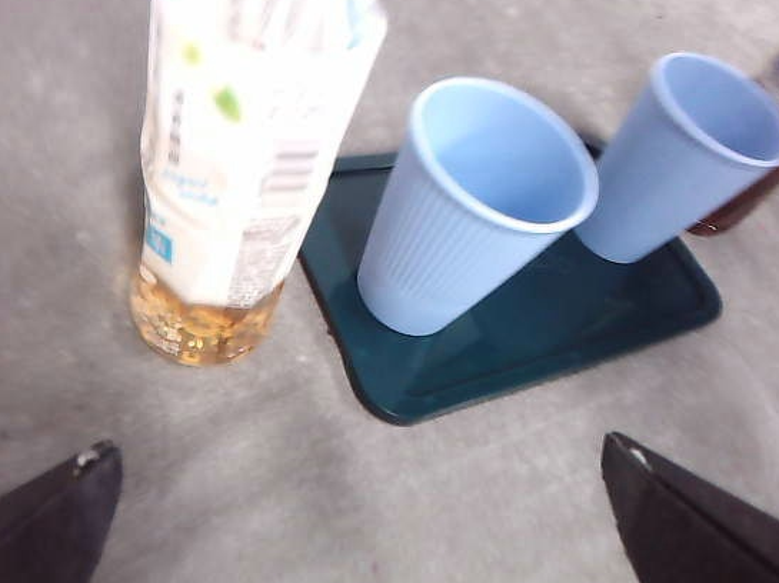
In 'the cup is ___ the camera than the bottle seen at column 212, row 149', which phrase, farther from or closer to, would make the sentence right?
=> farther from
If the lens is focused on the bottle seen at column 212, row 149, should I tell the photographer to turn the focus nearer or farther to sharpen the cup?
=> farther
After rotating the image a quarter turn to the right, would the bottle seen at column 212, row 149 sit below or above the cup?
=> above
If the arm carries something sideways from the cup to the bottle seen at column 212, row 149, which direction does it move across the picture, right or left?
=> left
